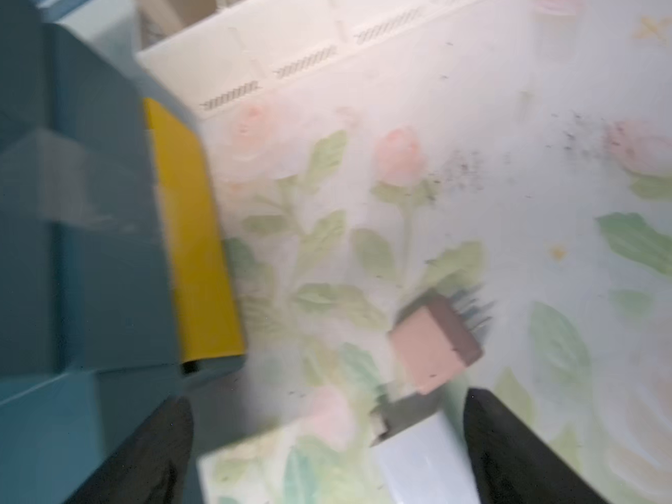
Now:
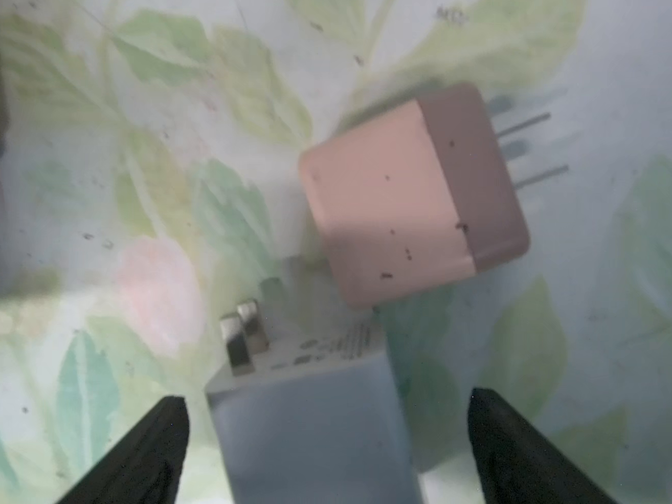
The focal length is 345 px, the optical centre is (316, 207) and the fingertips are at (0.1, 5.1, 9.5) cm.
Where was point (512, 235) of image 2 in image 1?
[474, 349]
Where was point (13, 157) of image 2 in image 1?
[251, 361]
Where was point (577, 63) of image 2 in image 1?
[486, 271]
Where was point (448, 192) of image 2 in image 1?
[445, 337]
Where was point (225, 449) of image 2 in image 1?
[386, 472]
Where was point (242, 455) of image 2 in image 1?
[393, 476]
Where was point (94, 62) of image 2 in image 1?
[285, 309]
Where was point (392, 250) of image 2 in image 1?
[431, 364]
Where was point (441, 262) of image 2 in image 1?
[451, 366]
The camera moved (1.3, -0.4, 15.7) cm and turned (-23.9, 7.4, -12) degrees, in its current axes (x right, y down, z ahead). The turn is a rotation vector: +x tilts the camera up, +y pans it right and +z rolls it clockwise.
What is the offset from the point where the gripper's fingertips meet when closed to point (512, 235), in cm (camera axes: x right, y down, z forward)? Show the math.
In image 1: (474, 349)
Lens distortion: small
Without the rotation = (474, 349) rotated by (23.9, -7.4, 12) degrees = (397, 217)
Disparity in x = 397 - 512 = -115 px
Pixels from centre = 397 - 316 = 81 px
Depth = (focal length × move right - pixels from centre × move ahead) / disparity = (345 × 1.3 - 81 × 15.7) / (-115) = (448.5 - 1271.7) / (-115) = -823.2 / (-115) = 7.2 cm
Right of the camera = (x - centre x) × depth / focal length = (512 - 316) × 7.2 / 345 = 4.1 cm
Down from the camera = (y - centre y) × depth / focal length = (235 - 207) × 7.2 / 345 = 0.6 cm
Offset = (right, down, depth) - fingertips = (4.1, 0.6, 7.2) - (0.1, 5.1, 9.5) = (4.0, -4.5, -2.3) cm
Between the fingers? no
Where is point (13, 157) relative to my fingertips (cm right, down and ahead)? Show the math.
In image 1: (251, 361)
Lens distortion: small
Without the rotation = (251, 361) rotated by (23.9, -7.4, 12) degrees = (196, 191)
Disparity in x = 196 - 13 = 183 px
Pixels from centre = 196 - 316 = -120 px
Depth = (focal length × move right - pixels from centre × move ahead) / disparity = (345 × 1.3 - (-120) × 15.7) / 183 = (448.5 - (-1884)) / 183 = 2332.5 / 183 = 12.7 cm
Right of the camera = (x - centre x) × depth / focal length = (13 - 316) × 12.7 / 345 = -11.2 cm
Down from the camera = (y - centre y) × depth / focal length = (157 - 207) × 12.7 / 345 = -1.8 cm
Offset = (right, down, depth) - fingertips = (-11.2, -1.8, 12.7) - (0.1, 5.1, 9.5) = (-11.3, -6.9, 3.2) cm
Between the fingers? no
